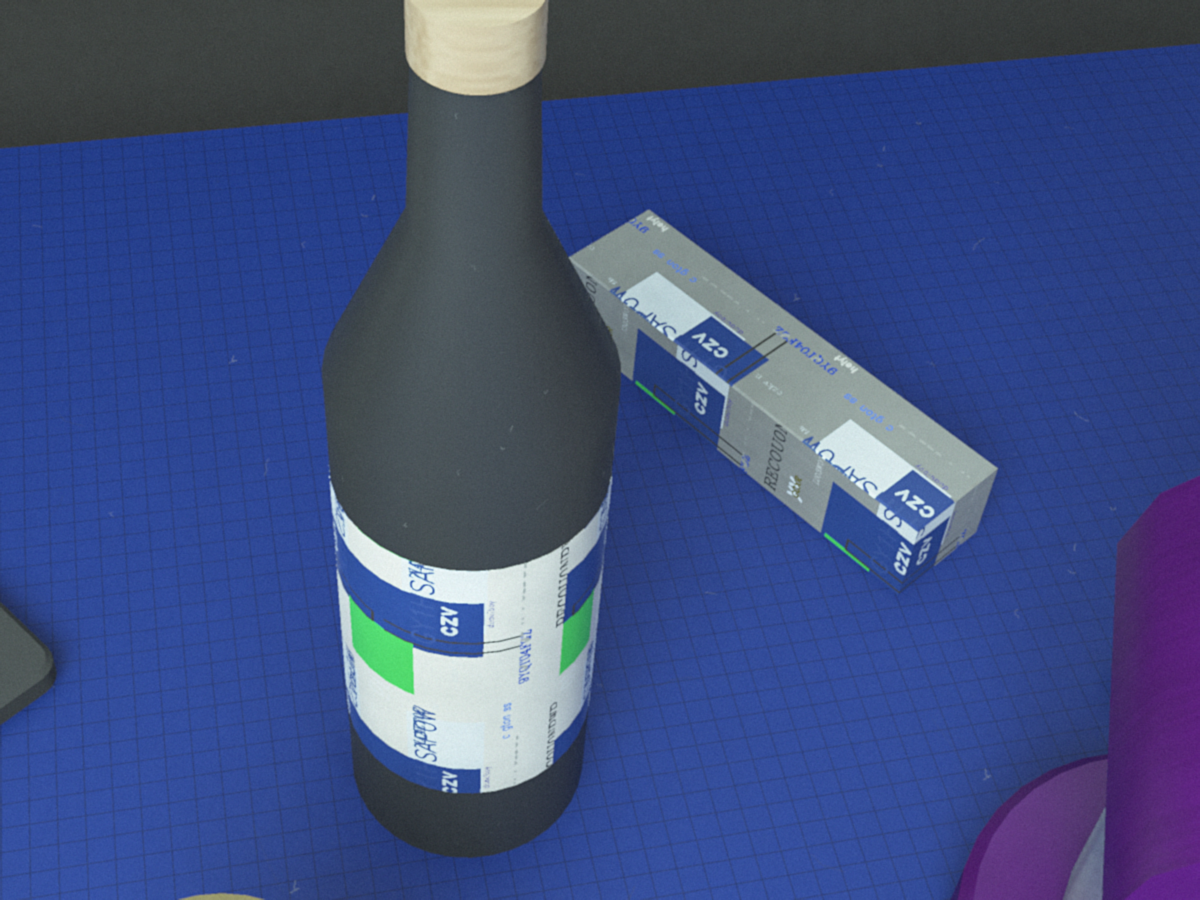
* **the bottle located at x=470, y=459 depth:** 44 cm.
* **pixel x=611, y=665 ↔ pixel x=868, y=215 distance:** 26 cm.
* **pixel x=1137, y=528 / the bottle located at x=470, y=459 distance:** 18 cm.
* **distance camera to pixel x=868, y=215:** 80 cm.
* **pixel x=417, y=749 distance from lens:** 54 cm.
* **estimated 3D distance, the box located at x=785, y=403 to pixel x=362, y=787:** 21 cm.
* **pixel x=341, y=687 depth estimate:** 62 cm.
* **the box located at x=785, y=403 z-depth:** 67 cm.
